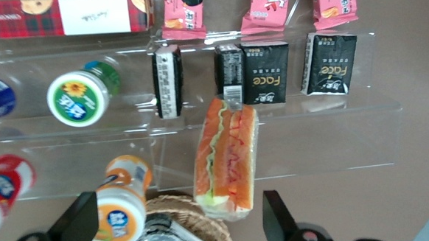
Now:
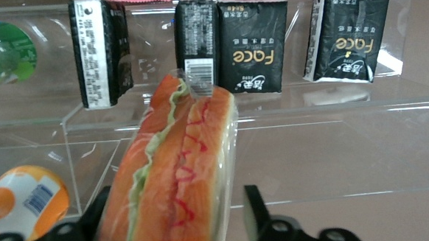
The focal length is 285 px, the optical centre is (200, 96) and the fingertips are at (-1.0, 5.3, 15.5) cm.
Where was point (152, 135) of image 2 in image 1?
[212, 136]
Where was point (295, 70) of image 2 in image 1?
[295, 84]
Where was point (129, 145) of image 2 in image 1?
[199, 142]
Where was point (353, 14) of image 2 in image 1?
[332, 51]
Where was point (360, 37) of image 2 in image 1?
[337, 65]
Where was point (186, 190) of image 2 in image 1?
[235, 165]
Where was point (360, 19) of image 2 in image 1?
[337, 54]
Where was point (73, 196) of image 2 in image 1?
[153, 174]
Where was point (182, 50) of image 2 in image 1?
[222, 80]
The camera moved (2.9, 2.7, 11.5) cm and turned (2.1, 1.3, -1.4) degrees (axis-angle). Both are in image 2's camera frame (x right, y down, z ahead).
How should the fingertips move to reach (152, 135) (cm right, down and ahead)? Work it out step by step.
Match in image 1: (212, 136)
Lens distortion: small
Corrected for the turn = (212, 136) rotated by (-2.1, -1.3, 1.4) degrees = (204, 147)
Disparity in x = 204 - 152 = 52 px
Pixels from centre = 204 - 200 = 4 px
Depth = (focal length * move right - pixels from centre * move ahead) / disparity = (285 * 2.9 - 4 * 11.5) / 52 = (826.5 - 46) / 52 = 780.5 / 52 = 15.0 cm
Right of the camera = (x - centre x) * depth / focal length = (152 - 200) * 15.0 / 285 = -2.5 cm
Down from the camera = (y - centre y) * depth / focal length = (135 - 96) * 15.0 / 285 = 2.1 cm
Offset = (right, down, depth) - fingertips = (-2.5, 2.1, 15.0) - (-1.0, 5.3, 15.5) = (-1.5, -3.2, -0.5) cm
Is that point where the fingertips would close? no
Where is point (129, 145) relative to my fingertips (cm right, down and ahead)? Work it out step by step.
Match in image 1: (199, 142)
Lens distortion: small
Corrected for the turn = (199, 142) rotated by (-2.1, -1.3, 1.4) degrees = (191, 153)
Disparity in x = 191 - 129 = 62 px
Pixels from centre = 191 - 200 = -9 px
Depth = (focal length * move right - pixels from centre * move ahead) / disparity = (285 * 2.9 - (-9) * 11.5) / 62 = (826.5 - (-103.5)) / 62 = 930 / 62 = 15.0 cm
Right of the camera = (x - centre x) * depth / focal length = (129 - 200) * 15.0 / 285 = -3.7 cm
Down from the camera = (y - centre y) * depth / focal length = (145 - 96) * 15.0 / 285 = 2.6 cm
Offset = (right, down, depth) - fingertips = (-3.7, 2.6, 15.0) - (-1.0, 5.3, 15.5) = (-2.7, -2.7, -0.5) cm
Is that point where the fingertips would close? no
